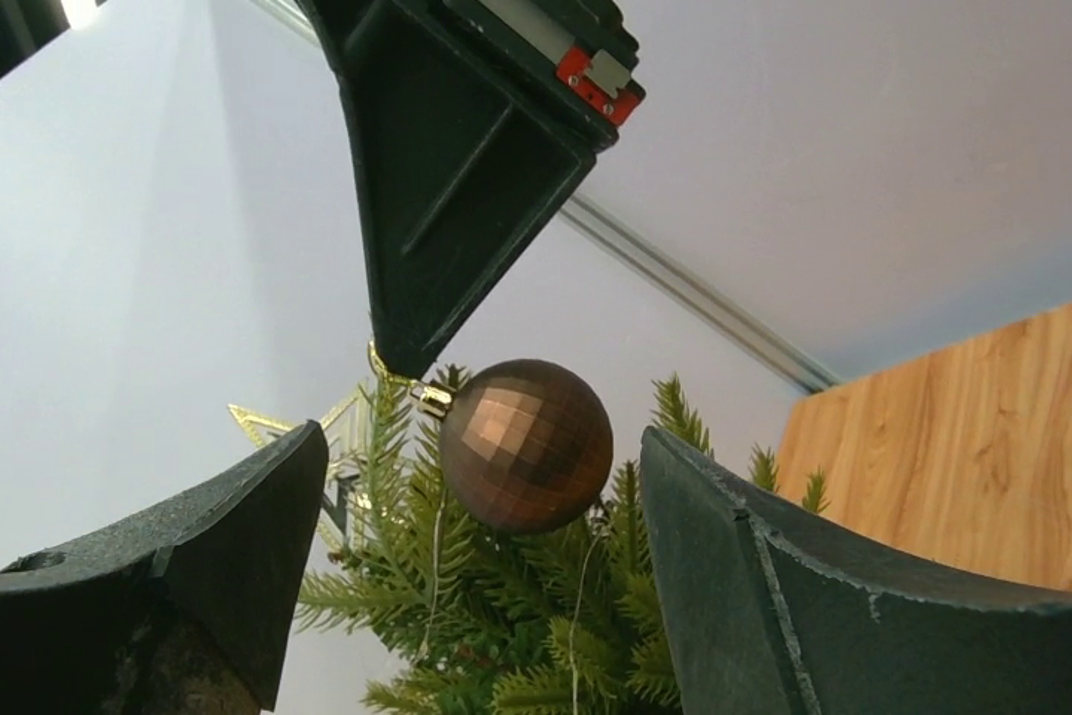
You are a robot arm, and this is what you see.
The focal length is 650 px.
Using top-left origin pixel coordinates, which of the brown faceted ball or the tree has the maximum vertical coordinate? the tree
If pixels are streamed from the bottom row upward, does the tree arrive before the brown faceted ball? yes
